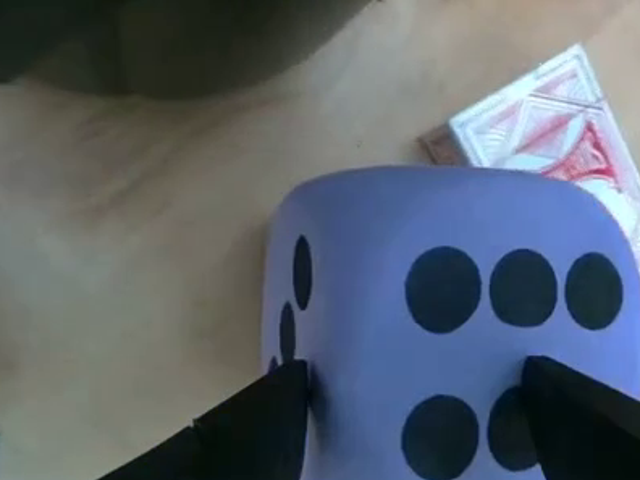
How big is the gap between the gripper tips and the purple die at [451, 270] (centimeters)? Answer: 2.4
